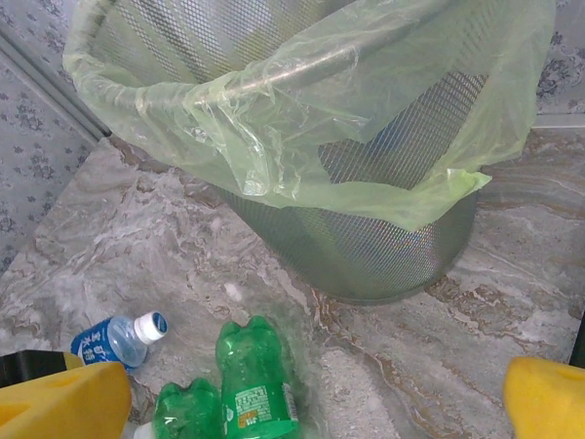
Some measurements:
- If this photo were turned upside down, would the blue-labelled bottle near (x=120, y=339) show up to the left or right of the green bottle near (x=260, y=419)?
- right
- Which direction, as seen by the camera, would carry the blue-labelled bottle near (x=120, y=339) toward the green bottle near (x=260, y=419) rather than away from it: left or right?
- right
